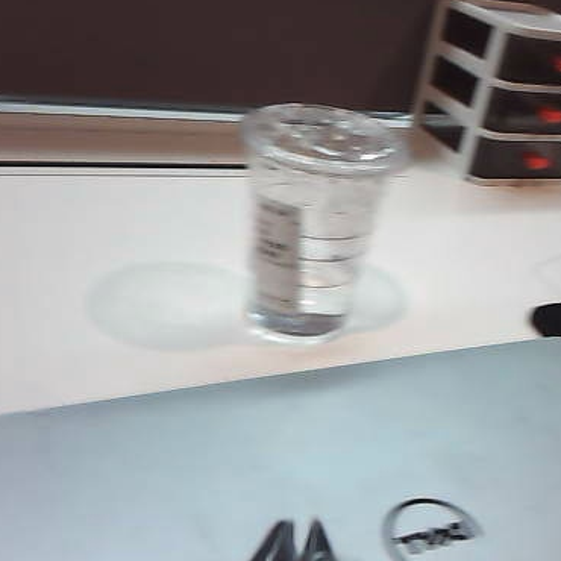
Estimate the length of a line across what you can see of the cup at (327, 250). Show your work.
Real span ≈ 13.5 cm
Opposite edges: (324, 107), (330, 336)
Span in pixels = √((330 - 324)² + (336 - 107)²) = 229 px
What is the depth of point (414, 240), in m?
0.564
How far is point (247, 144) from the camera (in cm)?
35.7
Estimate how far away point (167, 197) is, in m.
0.550
